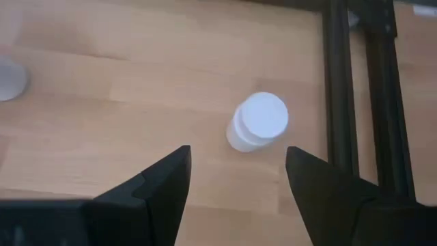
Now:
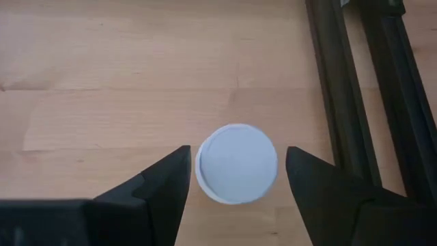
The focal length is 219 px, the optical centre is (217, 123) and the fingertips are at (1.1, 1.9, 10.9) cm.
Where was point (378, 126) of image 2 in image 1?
[364, 122]
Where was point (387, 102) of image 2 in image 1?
[373, 103]
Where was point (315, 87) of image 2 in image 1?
[320, 84]
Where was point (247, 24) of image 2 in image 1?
[274, 31]
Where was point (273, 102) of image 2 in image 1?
[287, 91]
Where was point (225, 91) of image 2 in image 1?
[252, 79]
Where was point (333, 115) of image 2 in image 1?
[331, 106]
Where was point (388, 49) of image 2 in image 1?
[380, 64]
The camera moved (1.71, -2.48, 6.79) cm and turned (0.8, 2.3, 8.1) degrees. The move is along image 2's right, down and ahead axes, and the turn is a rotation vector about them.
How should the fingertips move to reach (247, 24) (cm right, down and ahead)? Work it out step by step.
In image 1: (274, 31)
Lens distortion: small
Without the rotation = (274, 31) rotated by (-0.8, -2.3, -8.1) degrees = (251, 29)
Parallax in y = 29 - 24 = 5 px, too small to triangulate
Depth by eye: about 20.4 cm
Right of the camera = (x - centre x) * depth / focal length = (247 - 217) * 20.4 / 219 = 2.8 cm
Down from the camera = (y - centre y) * depth / focal length = (24 - 123) * 20.4 / 219 = -9.2 cm
From the fingertips = (right, down, depth) - fingertips = (2.8, -9.2, 20.4) - (1.1, 1.9, 10.9) = (1.7, -11.1, 9.5) cm
If I closed now, would that point be between the fingertips? no
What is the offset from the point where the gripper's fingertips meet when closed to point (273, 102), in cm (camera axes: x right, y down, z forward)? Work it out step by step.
In image 1: (287, 91)
Lens distortion: small
Without the rotation = (287, 91) rotated by (-0.8, -2.3, -8.1) degrees = (272, 86)
Parallax in y = 86 - 102 = -16 px
Pixels from centre = 86 - 123 = -37 px
Depth = (focal length * move down - pixels from centre * move ahead) / parallax = (219 * (-2.48) - (-37) * 6.79) / (-16) = (-543.12 - (-251.23)) / (-16) = -291.89 / (-16) = 18.2 cm
Right of the camera = (x - centre x) * depth / focal length = (273 - 217) * 18.2 / 219 = 4.7 cm
Down from the camera = (y - centre y) * depth / focal length = (102 - 123) * 18.2 / 219 = -1.7 cm
From the fingertips = (right, down, depth) - fingertips = (4.7, -1.7, 18.2) - (1.1, 1.9, 10.9) = (3.6, -3.6, 7.3) cm
If I closed now, would that point be between the fingertips? no
